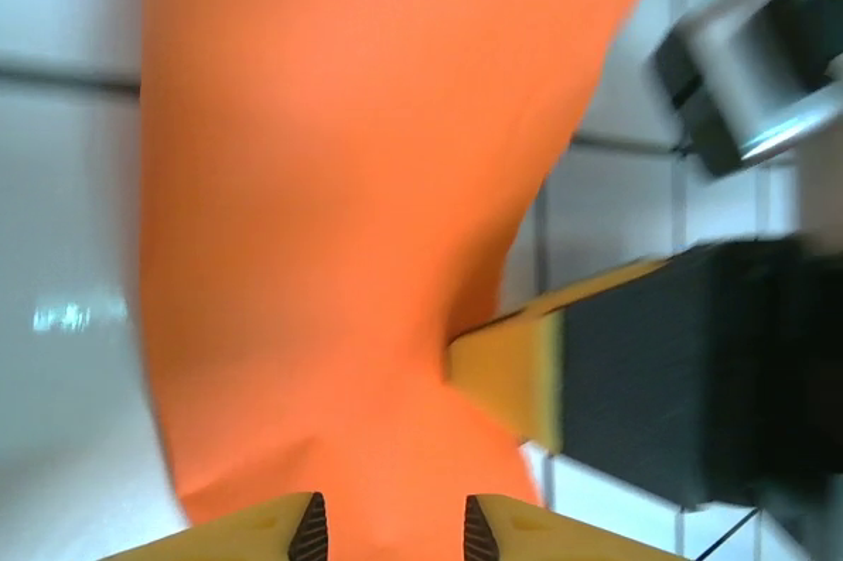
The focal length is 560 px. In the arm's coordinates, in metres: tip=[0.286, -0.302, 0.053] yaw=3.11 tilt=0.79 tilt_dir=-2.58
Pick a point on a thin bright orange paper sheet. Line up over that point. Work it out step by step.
Thin bright orange paper sheet: pixel (354, 132)
Spot straight below the gripper: (267, 455)
Offset right in the picture ≈ 0.024 m
Offset up in the picture ≈ 0.078 m
Picture right, in the arm's axes = (cos(yaw), sin(yaw)) = (cos(3.11), sin(3.11)) = (-1.000, 0.032)
Picture up, in the arm's axes = (-sin(yaw), cos(yaw)) = (-0.032, -1.000)
Move = offset right × picture right + offset up × picture up = 0.024 × (-1.000, 0.032) + 0.078 × (-0.032, -1.000) = (-0.026, -0.077) m
Target = tip + move = (0.286, -0.302) + (-0.026, -0.077) = (0.260, -0.379) m
Distance to move = √((-0.026)² + (-0.077)²) = 0.081 m
Lined up before moving (within 0.02 m)? 0.081 ≥ 0.02, so no
